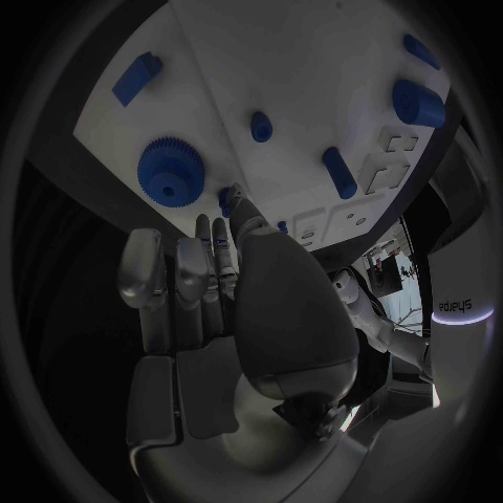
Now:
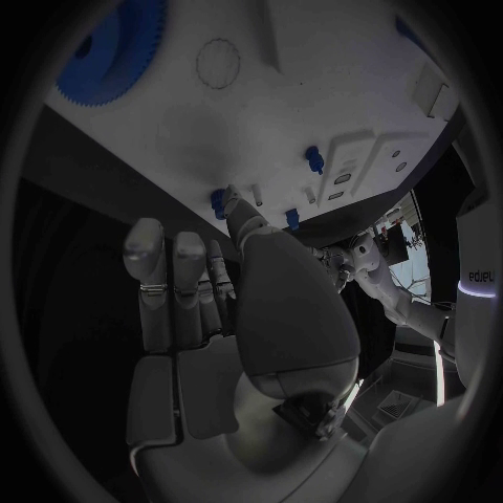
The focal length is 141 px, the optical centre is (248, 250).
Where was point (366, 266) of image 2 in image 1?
[344, 299]
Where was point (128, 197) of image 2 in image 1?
[165, 239]
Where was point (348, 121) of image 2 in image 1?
[302, 206]
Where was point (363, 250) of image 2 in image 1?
[339, 286]
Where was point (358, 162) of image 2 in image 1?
[318, 225]
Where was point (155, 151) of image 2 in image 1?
[189, 224]
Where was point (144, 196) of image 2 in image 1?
[176, 240]
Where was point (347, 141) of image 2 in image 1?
[303, 217]
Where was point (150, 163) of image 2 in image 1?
[185, 228]
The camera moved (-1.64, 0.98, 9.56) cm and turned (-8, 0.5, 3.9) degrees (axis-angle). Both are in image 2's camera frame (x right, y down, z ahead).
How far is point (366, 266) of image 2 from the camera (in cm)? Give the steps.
Match in image 1: (344, 299)
Lens distortion: too large to triangulate
Depth by eye ≈ 30.2 cm
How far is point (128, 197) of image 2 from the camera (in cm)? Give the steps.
Match in image 1: (165, 239)
Lens distortion: too large to triangulate
Depth by eye ≈ 11.1 cm
